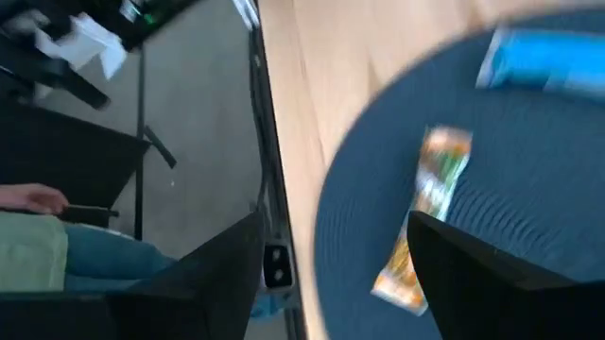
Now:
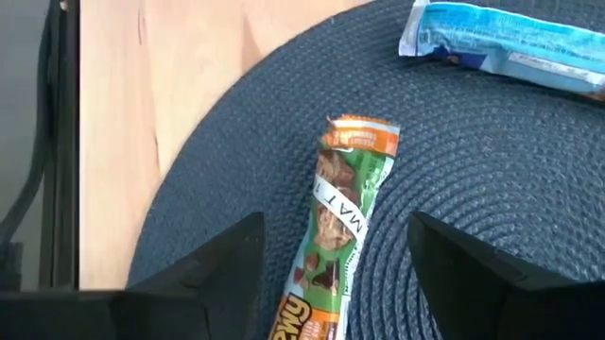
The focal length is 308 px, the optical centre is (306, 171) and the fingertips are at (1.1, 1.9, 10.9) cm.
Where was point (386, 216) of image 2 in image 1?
[463, 195]
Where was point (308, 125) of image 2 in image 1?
[414, 133]
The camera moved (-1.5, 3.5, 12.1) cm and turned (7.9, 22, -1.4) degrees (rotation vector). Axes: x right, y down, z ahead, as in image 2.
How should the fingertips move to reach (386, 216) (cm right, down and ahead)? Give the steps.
In image 1: (463, 195)
Lens distortion: small
Corrected for the turn = (463, 195) rotated by (-7.9, -22, 1.4) degrees = (333, 236)
Shift in x = 333 - 386 = -53 px
Pixels from centre = 333 - 306 = 27 px
Depth = (focal length * move right - pixels from centre * move ahead) / shift = (308 * (-1.5) - 27 * 12.1) / (-53) = (-462 - 326.7) / (-53) = -788.7 / (-53) = 14.9 cm
Right of the camera = (x - centre x) * depth / focal length = (386 - 306) * 14.9 / 308 = 3.9 cm
Down from the camera = (y - centre y) * depth / focal length = (216 - 171) * 14.9 / 308 = 2.2 cm
Offset = (right, down, depth) - fingertips = (3.9, 2.2, 14.9) - (1.1, 1.9, 10.9) = (2.8, 0.3, 4.0) cm
Is that point where the fingertips would close? no
